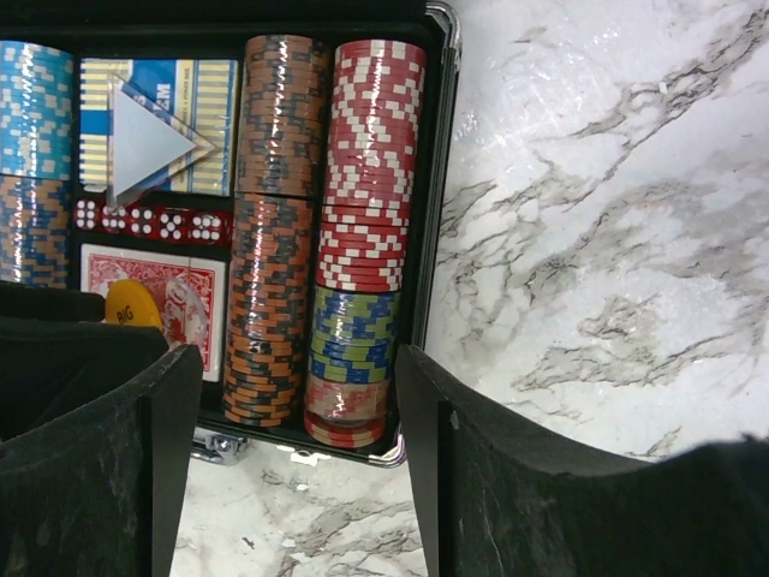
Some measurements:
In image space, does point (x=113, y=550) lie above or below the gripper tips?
Below
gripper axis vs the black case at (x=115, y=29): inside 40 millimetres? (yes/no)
No
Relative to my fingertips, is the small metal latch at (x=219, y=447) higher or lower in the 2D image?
Lower
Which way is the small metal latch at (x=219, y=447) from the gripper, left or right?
Left
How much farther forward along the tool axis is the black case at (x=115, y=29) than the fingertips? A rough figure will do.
18 centimetres
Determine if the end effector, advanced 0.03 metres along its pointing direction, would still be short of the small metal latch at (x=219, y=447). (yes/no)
Yes
